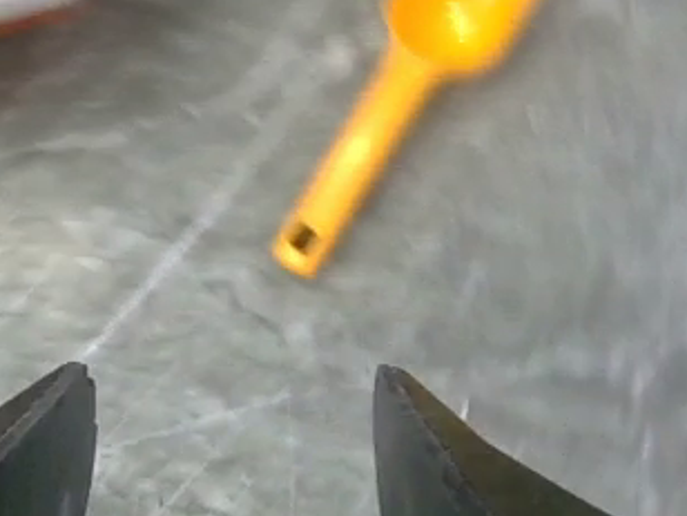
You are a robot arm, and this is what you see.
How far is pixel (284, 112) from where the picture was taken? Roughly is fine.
It's roughly 432 mm from the lens.
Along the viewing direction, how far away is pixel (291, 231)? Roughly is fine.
Estimated at 400 mm.
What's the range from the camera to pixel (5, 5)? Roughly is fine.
Estimated at 314 mm.
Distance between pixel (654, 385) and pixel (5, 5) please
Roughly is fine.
approx 340 mm
